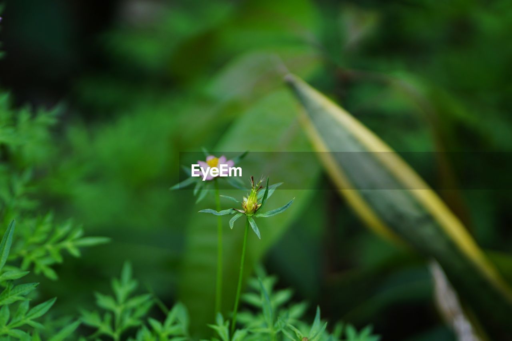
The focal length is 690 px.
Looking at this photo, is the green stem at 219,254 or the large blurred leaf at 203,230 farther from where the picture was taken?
the large blurred leaf
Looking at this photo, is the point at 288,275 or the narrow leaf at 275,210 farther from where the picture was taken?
the point at 288,275
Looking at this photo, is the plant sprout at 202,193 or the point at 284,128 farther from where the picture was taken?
the point at 284,128
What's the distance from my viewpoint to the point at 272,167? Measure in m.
0.431 m
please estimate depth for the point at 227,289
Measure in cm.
41.0 cm
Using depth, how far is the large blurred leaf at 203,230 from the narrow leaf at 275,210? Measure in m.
0.174 m
